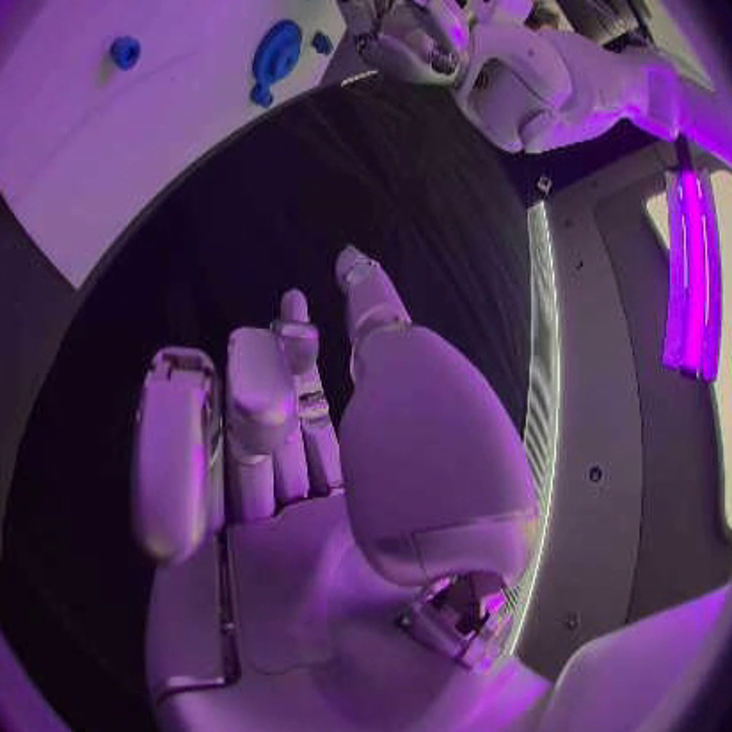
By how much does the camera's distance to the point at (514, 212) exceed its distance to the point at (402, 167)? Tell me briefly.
It's 0.91 metres farther away.

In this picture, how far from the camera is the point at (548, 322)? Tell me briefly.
It's roughly 1.65 metres from the lens.

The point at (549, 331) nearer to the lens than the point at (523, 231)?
yes

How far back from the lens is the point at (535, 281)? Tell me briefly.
Its depth is about 1.74 metres.

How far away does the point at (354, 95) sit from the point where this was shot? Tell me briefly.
It's 0.83 metres away.

